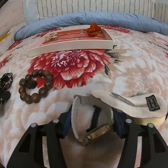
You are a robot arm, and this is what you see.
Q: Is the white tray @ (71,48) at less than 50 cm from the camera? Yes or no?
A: Yes.
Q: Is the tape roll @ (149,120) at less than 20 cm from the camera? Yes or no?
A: Yes.
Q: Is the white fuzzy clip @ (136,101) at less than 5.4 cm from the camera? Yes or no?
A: No.
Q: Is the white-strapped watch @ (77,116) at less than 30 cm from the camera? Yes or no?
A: Yes.
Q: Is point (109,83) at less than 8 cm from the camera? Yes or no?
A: No.
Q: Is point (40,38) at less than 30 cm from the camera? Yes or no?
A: No.
